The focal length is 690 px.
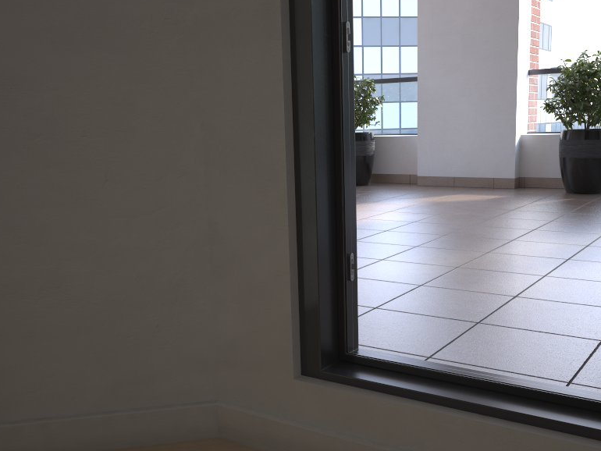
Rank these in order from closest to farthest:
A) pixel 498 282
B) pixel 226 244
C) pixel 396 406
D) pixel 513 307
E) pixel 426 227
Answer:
pixel 396 406
pixel 226 244
pixel 513 307
pixel 498 282
pixel 426 227

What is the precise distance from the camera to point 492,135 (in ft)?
21.5

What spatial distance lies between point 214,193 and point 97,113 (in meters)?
0.32

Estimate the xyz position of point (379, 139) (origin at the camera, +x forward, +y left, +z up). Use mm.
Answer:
(7400, -845, 918)

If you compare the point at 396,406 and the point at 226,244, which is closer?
the point at 396,406

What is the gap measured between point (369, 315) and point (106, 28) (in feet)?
4.45

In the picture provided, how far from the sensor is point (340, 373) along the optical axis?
5.20 ft

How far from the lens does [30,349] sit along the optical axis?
167 cm

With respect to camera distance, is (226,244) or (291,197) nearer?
(291,197)

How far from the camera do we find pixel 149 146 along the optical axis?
1.65 m

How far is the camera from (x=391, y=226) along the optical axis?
176 inches

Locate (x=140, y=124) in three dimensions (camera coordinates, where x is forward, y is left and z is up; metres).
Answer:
(1.64, 0.38, 0.24)

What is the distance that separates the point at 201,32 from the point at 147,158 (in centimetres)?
32

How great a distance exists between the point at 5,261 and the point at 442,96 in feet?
18.7

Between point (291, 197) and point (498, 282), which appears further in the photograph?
point (498, 282)

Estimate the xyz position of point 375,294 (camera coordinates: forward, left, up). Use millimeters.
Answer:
(2769, -303, -278)

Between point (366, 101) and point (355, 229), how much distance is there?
219 inches

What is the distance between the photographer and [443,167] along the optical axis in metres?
6.87

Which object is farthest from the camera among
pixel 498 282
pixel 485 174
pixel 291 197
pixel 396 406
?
pixel 485 174

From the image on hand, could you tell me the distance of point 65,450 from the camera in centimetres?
170

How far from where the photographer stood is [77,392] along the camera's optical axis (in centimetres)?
170

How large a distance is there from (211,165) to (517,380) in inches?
33.6

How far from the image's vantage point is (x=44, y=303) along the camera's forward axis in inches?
65.2
